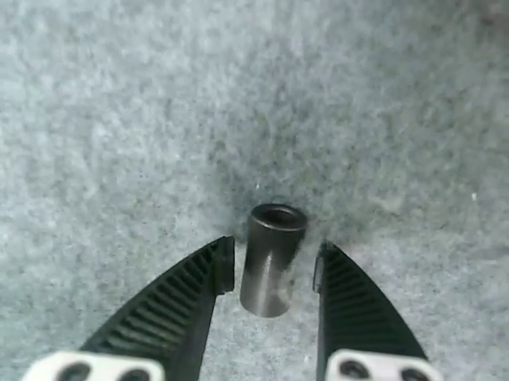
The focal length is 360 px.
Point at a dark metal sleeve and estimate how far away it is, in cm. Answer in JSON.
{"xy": [271, 269], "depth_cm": 11.1}
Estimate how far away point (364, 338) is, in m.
0.084
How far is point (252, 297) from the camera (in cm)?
11.9
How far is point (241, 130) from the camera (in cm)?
11.0
